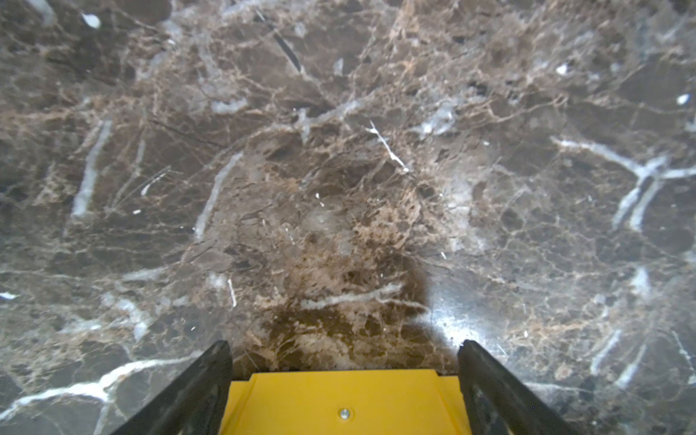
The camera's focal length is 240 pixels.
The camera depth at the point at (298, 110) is 4 inches.
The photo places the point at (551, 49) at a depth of 4 inches.
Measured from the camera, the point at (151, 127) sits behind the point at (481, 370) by 1 inch.
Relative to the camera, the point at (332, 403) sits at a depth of 4 inches.
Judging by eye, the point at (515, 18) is 4 inches from the camera.
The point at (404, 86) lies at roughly 4 inches from the camera.
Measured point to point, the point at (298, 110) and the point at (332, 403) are 4 inches apart.
